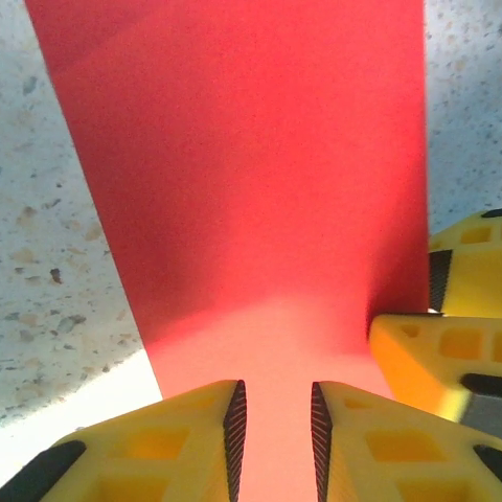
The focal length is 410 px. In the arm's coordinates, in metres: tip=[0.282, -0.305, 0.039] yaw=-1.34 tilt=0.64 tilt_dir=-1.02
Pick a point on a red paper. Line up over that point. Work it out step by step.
Red paper: at (248, 131)
Spot straight below the gripper: (219, 346)
Error right in the image: about 0.011 m
Error up in the image: about 0.058 m
Image right, in the arm's axes = (cos(yaw), sin(yaw)) = (cos(-1.34), sin(-1.34)) = (0.229, -0.973)
Image up, in the arm's axes = (-sin(yaw), cos(yaw)) = (0.973, 0.229)
Move = error right * image right + error up * image up = 0.011 * (0.229, -0.973) + 0.058 * (0.973, 0.229) = (0.059, 0.003) m
Target = tip + move = (0.282, -0.305) + (0.059, 0.003) = (0.341, -0.302) m
Length of the move = sqrt(0.059^2 + 0.003^2) = 0.059 m
Lined up to begin with (within 0.02 m)? 0.059 >= 0.02, so no
